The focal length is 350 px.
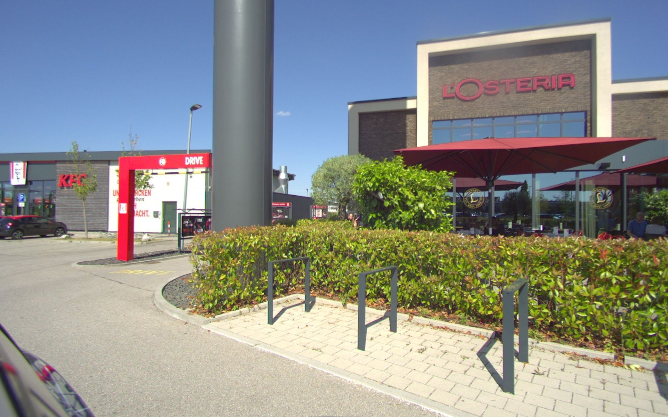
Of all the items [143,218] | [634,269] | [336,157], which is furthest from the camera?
[143,218]

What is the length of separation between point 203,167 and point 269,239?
5762 millimetres

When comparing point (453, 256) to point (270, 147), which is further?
point (270, 147)

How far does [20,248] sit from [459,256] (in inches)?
842

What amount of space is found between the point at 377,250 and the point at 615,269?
8.95 feet

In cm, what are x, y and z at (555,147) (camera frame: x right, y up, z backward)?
(518, 133, -794)

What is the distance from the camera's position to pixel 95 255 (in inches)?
533

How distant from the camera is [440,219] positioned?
6142 mm

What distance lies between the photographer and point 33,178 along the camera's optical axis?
2886cm

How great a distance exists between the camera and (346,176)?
9.74 m

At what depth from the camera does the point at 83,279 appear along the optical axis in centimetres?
820

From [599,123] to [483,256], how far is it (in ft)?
48.1

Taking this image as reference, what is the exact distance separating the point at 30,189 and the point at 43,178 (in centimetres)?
219

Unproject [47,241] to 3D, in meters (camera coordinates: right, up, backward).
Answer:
(-17.52, -2.05, -21.58)

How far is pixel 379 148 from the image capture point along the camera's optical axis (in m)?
17.8

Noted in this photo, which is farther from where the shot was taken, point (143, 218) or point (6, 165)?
point (6, 165)

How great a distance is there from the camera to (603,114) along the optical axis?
14547 mm

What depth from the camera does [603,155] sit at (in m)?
7.70

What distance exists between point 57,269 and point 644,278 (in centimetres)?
1268

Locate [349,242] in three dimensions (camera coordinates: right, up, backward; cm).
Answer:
(32, -52, -541)

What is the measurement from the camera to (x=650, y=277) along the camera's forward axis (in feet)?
11.0

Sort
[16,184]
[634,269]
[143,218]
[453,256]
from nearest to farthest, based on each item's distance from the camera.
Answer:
[634,269] < [453,256] < [143,218] < [16,184]

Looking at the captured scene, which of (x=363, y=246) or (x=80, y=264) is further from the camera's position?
(x=80, y=264)
